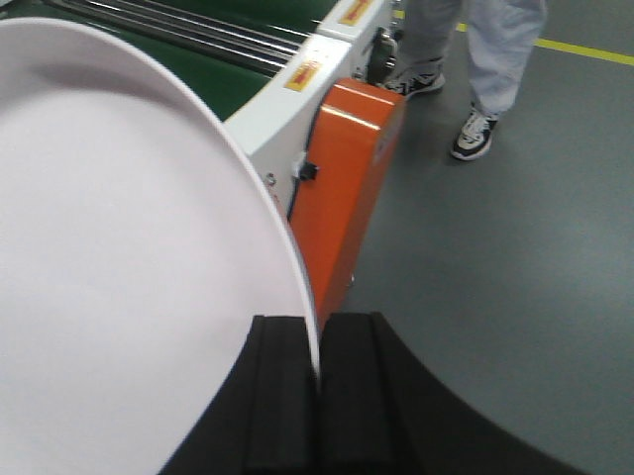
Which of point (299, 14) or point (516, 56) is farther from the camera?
point (516, 56)

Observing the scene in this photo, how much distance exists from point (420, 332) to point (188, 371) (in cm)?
119.7

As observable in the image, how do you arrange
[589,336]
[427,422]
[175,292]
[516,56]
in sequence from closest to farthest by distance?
[427,422] → [175,292] → [589,336] → [516,56]

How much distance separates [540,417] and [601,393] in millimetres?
169

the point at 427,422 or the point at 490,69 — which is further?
the point at 490,69

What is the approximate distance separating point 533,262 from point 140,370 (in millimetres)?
1413

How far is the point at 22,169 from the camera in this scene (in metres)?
0.171

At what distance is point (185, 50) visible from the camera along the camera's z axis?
0.698m

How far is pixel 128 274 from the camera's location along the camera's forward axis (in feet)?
0.546

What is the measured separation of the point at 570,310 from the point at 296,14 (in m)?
1.063

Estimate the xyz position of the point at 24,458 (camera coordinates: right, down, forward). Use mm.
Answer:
(-95, 78, 162)

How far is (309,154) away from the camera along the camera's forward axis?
0.636 meters

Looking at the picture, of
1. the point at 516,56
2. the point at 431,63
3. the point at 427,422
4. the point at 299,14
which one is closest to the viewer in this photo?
the point at 427,422

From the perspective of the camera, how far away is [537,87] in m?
1.827

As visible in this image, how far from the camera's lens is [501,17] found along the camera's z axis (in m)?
1.276

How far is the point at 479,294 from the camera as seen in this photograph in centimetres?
135.0

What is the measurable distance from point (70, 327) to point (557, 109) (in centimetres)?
189.3

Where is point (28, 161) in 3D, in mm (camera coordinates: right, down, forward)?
(-98, -20, 170)

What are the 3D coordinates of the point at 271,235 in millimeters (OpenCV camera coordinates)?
(-12, 4, 142)

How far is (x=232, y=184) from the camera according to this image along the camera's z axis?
145 mm

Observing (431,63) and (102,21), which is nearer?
(102,21)

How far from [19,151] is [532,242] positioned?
4.826 feet

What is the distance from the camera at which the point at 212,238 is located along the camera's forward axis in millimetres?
155
